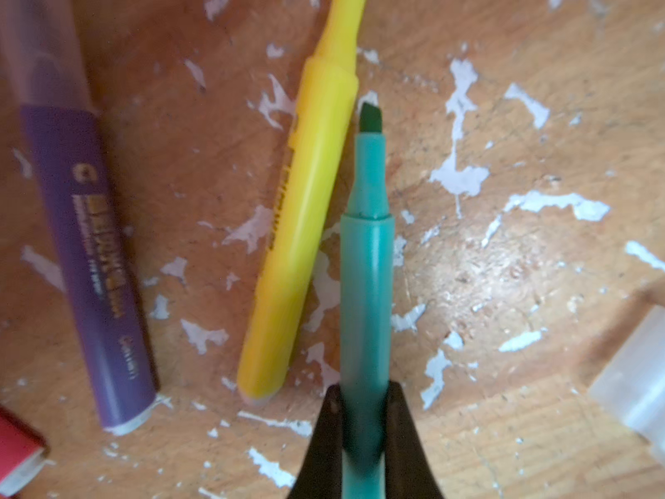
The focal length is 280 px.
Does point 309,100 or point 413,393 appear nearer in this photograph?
point 309,100

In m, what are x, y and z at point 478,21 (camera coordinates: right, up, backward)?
(0.041, 0.059, -0.072)

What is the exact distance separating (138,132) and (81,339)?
0.207 feet

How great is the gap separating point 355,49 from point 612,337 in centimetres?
12.1

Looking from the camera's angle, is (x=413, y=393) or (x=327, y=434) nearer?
(x=327, y=434)

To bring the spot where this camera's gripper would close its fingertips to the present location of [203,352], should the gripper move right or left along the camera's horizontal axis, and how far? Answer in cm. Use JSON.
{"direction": "left", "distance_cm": 5.5}

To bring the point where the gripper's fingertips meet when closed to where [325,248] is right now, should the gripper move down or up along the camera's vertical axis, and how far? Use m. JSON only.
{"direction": "up", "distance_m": 0.048}

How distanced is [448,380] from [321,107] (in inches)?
3.74

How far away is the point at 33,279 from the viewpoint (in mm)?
110

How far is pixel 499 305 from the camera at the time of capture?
9.1 cm

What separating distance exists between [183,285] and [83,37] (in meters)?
0.074

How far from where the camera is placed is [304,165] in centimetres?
7.6

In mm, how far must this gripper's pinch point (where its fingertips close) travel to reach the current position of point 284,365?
27

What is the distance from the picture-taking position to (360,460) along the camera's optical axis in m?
0.070

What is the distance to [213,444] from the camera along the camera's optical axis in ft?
0.391

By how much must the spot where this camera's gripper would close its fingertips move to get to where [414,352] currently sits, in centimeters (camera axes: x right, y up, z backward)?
(2.1, 1.3, -0.3)

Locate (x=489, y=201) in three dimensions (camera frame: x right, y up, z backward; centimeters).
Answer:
(5.0, 1.4, -8.3)

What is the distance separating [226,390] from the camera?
4.41 inches

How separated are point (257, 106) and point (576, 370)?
136mm

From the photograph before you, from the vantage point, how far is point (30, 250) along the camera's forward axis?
0.352ft

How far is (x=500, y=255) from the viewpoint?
0.087 metres

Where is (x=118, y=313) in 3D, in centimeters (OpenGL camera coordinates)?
(-6.8, -1.9, -9.8)

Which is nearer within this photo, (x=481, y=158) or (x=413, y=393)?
(x=481, y=158)

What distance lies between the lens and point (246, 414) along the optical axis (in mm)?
114

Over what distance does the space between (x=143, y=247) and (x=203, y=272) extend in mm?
21
